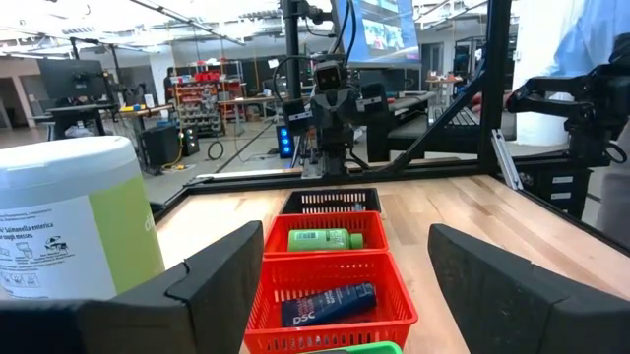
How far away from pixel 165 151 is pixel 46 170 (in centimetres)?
301.6

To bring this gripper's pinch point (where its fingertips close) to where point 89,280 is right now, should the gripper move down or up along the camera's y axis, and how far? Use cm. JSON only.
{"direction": "down", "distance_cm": 5.6}

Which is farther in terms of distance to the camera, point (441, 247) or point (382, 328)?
point (382, 328)

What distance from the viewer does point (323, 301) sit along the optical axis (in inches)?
11.37

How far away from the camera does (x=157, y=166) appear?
9.498 feet

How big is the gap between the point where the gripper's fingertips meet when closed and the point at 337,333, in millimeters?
169

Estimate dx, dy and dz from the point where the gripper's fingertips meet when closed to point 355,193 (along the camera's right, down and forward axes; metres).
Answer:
(0.049, 0.002, 0.389)

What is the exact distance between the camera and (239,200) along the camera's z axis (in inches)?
21.89

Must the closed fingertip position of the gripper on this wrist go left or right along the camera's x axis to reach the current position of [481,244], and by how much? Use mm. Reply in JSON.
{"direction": "right", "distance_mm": 35}

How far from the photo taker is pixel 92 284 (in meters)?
0.235

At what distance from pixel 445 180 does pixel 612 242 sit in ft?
0.787

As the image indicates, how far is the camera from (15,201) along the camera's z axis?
0.647 ft

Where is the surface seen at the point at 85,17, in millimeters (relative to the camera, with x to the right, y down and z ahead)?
(-2525, -1769, 3423)

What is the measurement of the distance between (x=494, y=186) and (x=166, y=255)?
51.1 cm

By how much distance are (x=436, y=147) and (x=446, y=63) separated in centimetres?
312.3

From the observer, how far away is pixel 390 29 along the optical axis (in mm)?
1023

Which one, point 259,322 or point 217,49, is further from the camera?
point 217,49

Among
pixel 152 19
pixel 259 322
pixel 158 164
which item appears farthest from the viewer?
pixel 152 19

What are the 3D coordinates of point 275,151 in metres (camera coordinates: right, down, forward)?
(-0.387, -0.255, 2.907)

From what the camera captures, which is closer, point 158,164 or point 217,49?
point 158,164

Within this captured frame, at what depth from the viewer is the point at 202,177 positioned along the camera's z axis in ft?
2.216

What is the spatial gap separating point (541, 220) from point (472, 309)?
421mm

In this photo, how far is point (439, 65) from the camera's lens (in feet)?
11.261

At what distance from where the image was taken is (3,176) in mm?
192

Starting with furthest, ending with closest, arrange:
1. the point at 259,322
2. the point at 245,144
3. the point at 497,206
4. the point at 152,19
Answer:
the point at 152,19 → the point at 245,144 → the point at 497,206 → the point at 259,322

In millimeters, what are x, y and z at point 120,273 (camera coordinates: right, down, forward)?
(-156, 74, 250)

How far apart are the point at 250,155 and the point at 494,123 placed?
2400 millimetres
